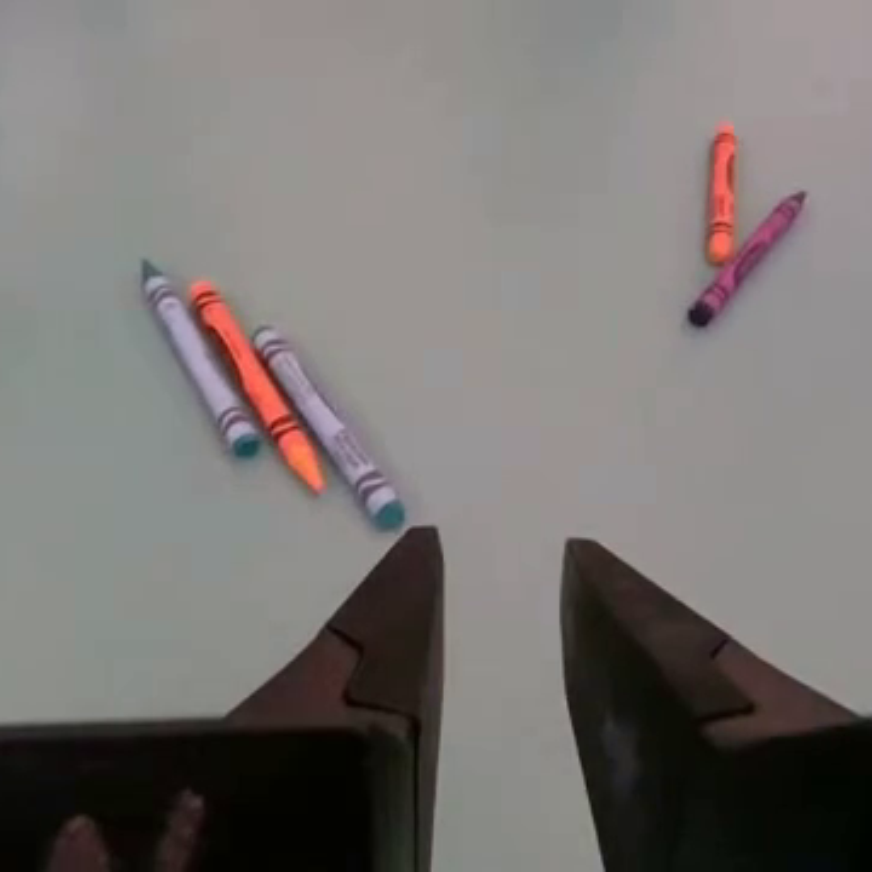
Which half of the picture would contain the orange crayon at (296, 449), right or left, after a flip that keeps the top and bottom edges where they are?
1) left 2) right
2

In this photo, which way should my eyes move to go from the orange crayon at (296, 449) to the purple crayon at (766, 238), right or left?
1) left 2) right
2

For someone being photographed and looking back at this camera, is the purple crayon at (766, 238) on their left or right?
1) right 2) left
2

